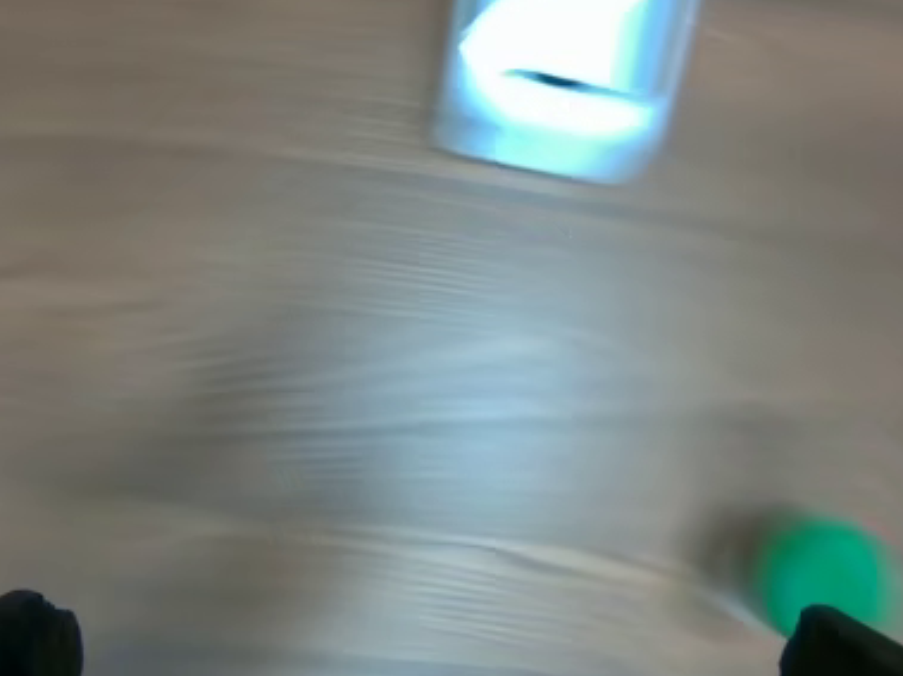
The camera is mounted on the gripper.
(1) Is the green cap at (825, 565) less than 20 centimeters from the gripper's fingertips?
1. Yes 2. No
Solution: 2. No
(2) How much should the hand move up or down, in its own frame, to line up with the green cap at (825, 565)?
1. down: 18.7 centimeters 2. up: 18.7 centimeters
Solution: 1. down: 18.7 centimeters
